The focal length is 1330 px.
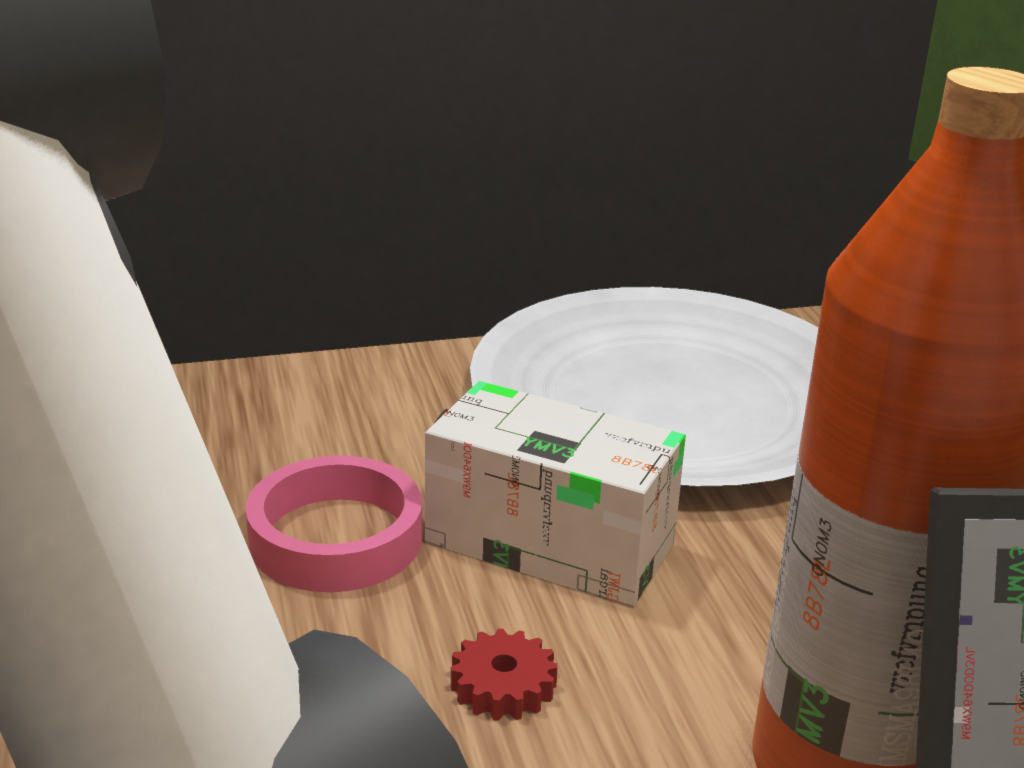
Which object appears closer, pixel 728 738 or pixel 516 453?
pixel 728 738

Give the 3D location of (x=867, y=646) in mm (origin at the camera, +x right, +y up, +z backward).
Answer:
(138, -102, -515)

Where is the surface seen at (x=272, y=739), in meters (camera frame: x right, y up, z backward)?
(-0.050, -0.074, -0.277)

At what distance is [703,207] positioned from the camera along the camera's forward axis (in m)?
1.278

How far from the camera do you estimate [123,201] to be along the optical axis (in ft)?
3.717

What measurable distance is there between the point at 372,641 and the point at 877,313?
12.51 inches

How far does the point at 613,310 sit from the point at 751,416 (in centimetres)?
15.2

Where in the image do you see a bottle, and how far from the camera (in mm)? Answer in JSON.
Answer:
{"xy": [899, 434], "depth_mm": 470}

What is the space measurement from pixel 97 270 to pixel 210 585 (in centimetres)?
6.9

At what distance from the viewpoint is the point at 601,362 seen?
2.994 ft

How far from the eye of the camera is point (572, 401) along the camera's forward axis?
86.4 centimetres

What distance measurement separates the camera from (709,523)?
756 mm

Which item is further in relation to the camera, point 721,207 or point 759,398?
point 721,207

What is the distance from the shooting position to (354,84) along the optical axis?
1.134m

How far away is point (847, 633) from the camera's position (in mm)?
517

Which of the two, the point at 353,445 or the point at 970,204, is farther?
the point at 353,445

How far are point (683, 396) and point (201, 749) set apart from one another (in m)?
0.637

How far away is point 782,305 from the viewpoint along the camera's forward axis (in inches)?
53.38
